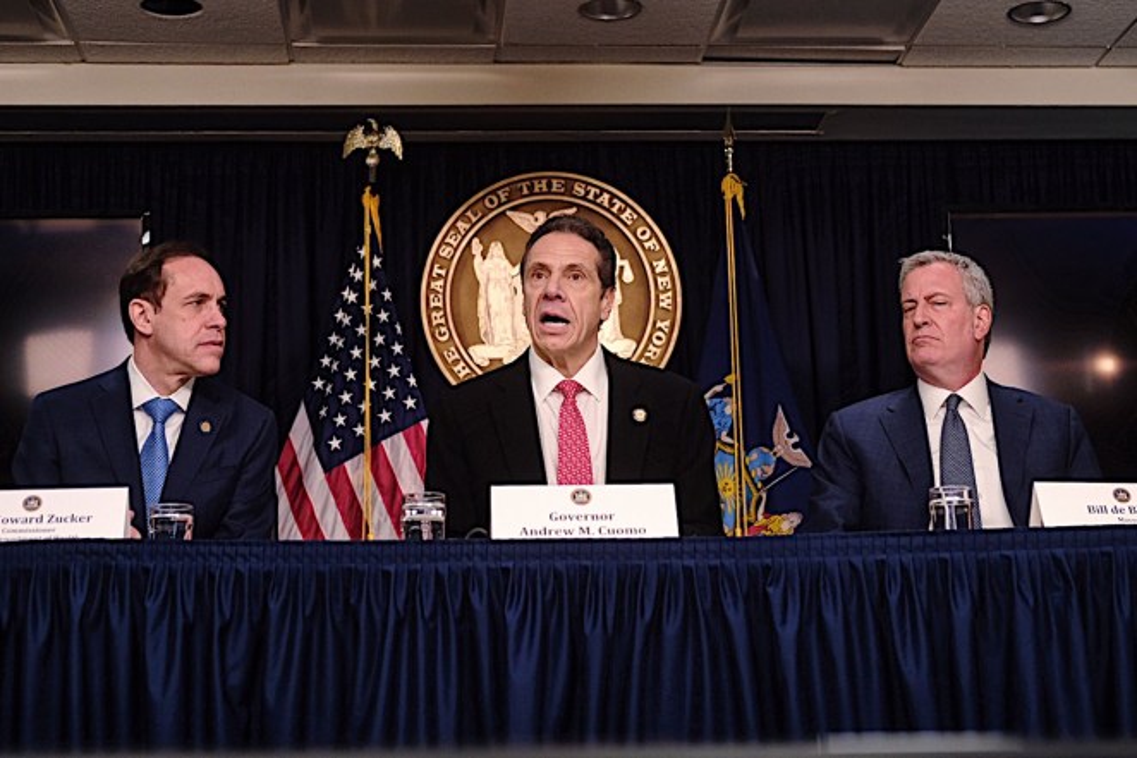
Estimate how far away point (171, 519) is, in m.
3.148
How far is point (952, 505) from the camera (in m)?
3.176
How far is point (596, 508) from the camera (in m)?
2.965
